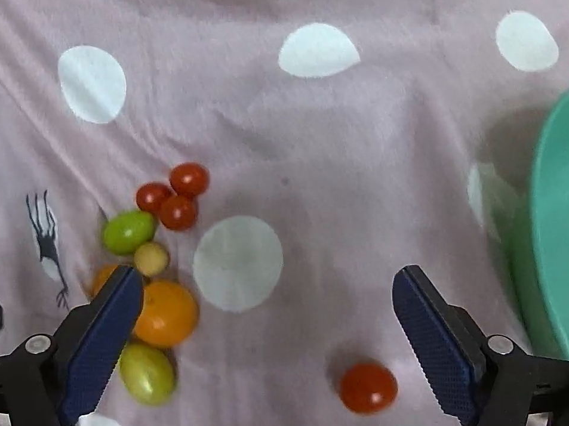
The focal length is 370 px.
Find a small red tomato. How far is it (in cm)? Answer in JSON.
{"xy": [188, 179], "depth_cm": 27.5}
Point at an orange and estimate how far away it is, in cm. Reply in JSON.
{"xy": [169, 314], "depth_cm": 21.4}
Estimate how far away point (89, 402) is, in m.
0.066
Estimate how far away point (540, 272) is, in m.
0.115
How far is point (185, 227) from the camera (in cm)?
26.8
